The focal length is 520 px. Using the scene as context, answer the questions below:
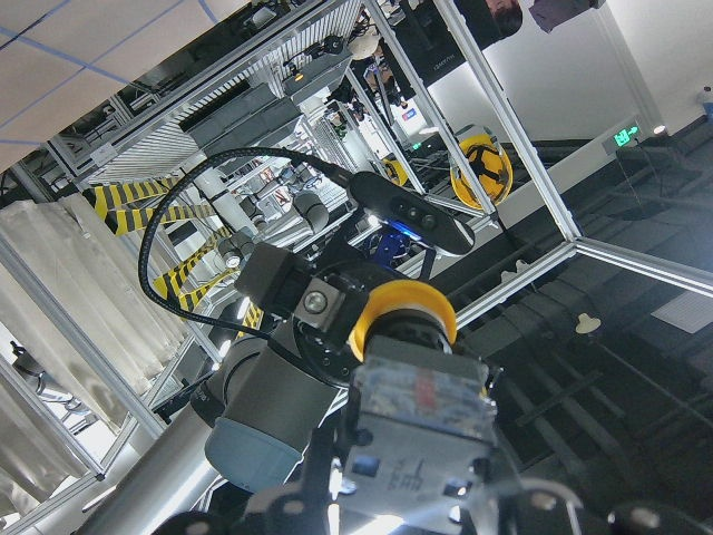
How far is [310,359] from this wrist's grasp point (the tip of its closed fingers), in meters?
0.140

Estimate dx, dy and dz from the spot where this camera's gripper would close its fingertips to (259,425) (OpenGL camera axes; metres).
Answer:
(-0.091, -0.064, -0.243)

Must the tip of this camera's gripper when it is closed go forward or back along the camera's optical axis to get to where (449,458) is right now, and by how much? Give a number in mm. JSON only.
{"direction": "back", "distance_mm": 38}

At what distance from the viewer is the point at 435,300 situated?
18.2 centimetres

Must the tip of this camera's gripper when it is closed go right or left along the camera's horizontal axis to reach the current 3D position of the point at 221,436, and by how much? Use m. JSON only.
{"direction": "left", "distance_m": 0.123}

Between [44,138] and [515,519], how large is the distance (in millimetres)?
1341

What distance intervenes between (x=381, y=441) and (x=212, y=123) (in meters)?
2.000

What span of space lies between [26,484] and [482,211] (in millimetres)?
2019

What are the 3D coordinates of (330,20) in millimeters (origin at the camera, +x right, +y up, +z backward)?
(-109, 934, -1937)

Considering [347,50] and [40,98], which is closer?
[40,98]

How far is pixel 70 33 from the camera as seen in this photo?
2.632ft

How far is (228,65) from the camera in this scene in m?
1.739

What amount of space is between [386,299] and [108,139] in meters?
1.859

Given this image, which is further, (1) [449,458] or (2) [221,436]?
(2) [221,436]

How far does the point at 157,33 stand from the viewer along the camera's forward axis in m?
1.016

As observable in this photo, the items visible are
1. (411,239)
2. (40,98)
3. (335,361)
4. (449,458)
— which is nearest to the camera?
(449,458)

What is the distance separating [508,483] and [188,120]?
204.9 centimetres

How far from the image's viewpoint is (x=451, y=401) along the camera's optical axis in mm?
131

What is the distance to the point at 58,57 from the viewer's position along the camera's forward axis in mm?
853

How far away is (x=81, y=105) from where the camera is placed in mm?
1120

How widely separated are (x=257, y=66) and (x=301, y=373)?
5.657 ft

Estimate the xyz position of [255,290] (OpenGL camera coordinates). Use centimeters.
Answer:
(-4.5, -0.9, -22.6)

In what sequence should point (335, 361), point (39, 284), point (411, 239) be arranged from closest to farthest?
point (335, 361) → point (411, 239) → point (39, 284)

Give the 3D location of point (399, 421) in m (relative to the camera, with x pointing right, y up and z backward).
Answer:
(0.009, -0.036, -0.123)

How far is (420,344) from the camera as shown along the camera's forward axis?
0.163 m

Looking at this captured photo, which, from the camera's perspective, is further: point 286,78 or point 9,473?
point 286,78

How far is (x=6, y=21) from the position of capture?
669mm
